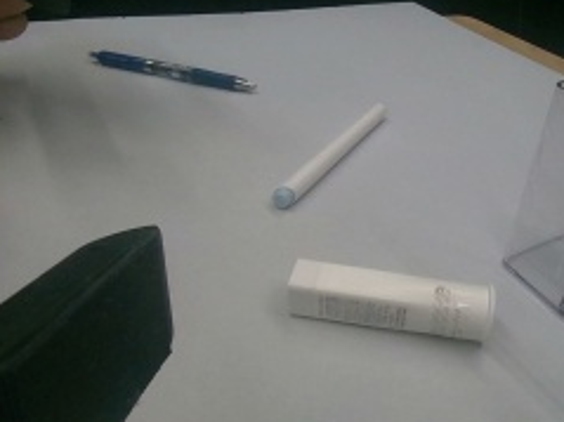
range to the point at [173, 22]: 56.9 centimetres.
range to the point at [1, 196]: 30.7 centimetres.
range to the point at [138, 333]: 8.1 centimetres.
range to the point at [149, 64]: 45.3 centimetres.
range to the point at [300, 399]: 19.9 centimetres.
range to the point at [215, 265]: 26.1 centimetres.
